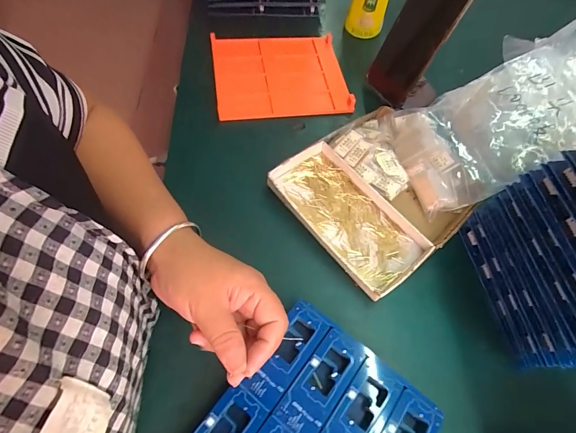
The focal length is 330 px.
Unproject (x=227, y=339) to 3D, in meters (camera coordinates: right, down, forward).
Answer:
(-0.042, 0.084, 0.226)

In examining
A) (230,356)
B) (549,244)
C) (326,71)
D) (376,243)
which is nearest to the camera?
(230,356)

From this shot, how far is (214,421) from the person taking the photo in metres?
0.27

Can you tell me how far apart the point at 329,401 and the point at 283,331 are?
10.0 cm

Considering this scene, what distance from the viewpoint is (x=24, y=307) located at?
179 mm

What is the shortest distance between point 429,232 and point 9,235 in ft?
1.25

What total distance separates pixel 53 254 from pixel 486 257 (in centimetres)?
39.9

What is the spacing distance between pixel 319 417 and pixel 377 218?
22.0cm

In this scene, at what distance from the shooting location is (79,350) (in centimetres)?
19.7

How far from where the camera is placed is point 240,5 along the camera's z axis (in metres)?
0.58

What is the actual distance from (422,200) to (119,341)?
13.42 inches

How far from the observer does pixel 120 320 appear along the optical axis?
0.22 meters

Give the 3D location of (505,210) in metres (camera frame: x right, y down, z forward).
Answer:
(0.221, -0.006, 0.329)

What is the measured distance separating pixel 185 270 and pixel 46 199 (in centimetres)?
9.7

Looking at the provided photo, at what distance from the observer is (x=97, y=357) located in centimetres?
20.4

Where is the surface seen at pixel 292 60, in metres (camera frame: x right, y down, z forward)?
(0.007, -0.251, 0.528)

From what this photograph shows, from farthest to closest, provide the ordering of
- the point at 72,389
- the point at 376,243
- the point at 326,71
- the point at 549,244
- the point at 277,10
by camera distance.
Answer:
1. the point at 277,10
2. the point at 326,71
3. the point at 376,243
4. the point at 549,244
5. the point at 72,389

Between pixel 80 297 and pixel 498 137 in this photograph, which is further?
pixel 498 137

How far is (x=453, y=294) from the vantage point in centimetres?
36.8

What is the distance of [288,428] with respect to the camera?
0.898ft

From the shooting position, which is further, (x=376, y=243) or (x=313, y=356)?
(x=376, y=243)

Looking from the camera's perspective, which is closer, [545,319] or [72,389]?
[72,389]

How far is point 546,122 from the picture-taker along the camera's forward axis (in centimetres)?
38.3
